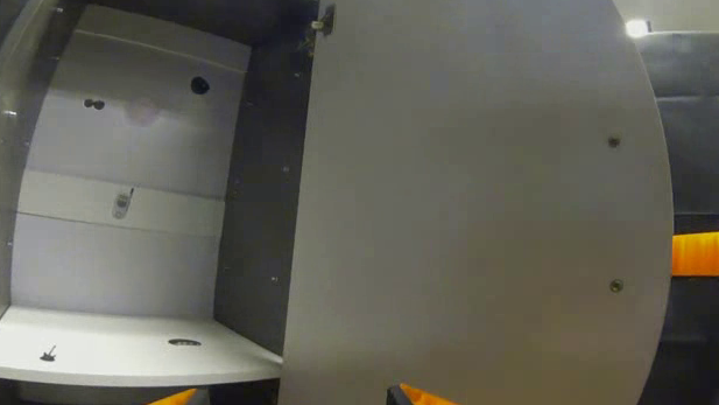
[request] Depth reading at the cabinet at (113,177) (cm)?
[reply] about 51 cm
